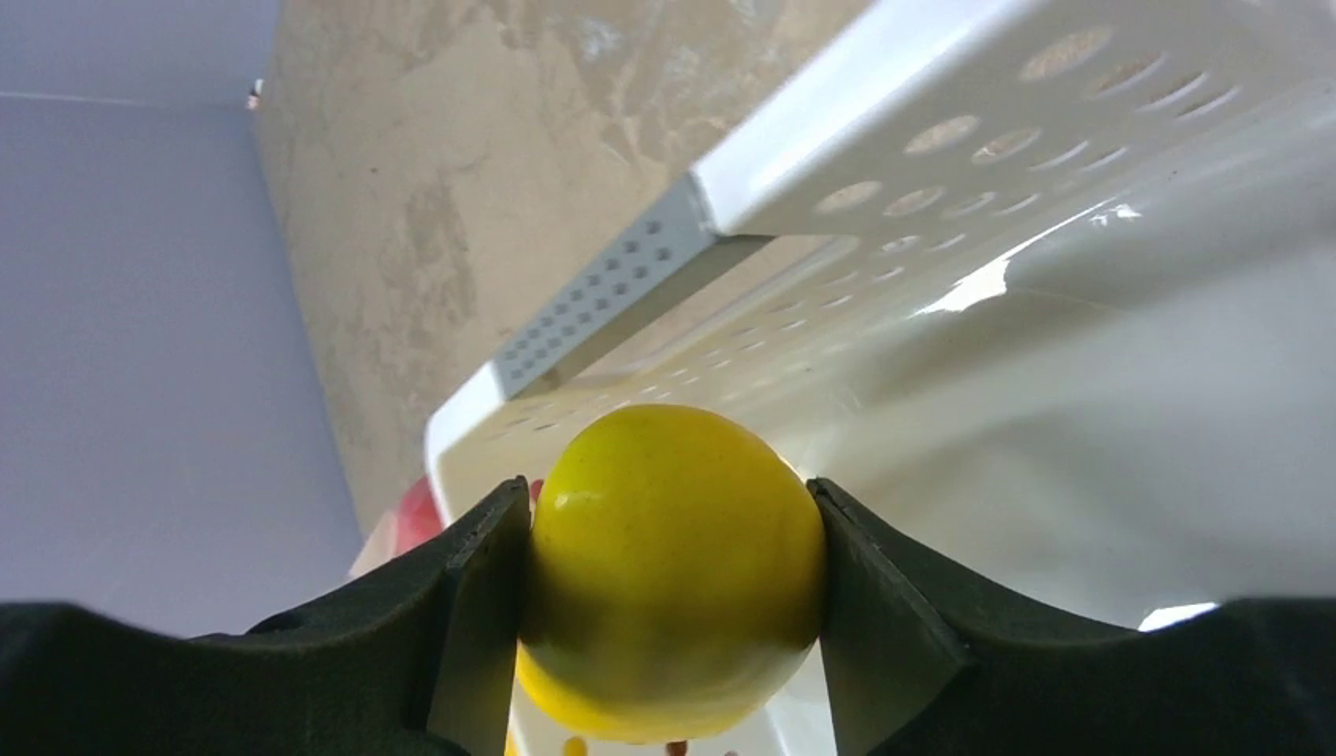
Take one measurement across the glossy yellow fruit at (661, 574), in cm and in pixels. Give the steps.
Actual size ≈ 5.2 cm
Endpoints: (531, 559), (823, 594)
Size in the image = √((823 − 531)² + (594 − 559)²) = 294 px
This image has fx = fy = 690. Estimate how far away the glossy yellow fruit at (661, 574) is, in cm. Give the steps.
Depth = focal length × actual size ÷ size in the image = 690 × 5.2 ÷ 294 = 12.2 cm
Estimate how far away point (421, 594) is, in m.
0.087
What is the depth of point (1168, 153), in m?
0.119
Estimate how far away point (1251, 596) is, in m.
0.123
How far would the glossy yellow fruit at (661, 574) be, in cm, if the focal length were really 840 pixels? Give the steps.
Depth = focal length × actual size ÷ size in the image = 840 × 5.2 ÷ 294 = 14.9 cm
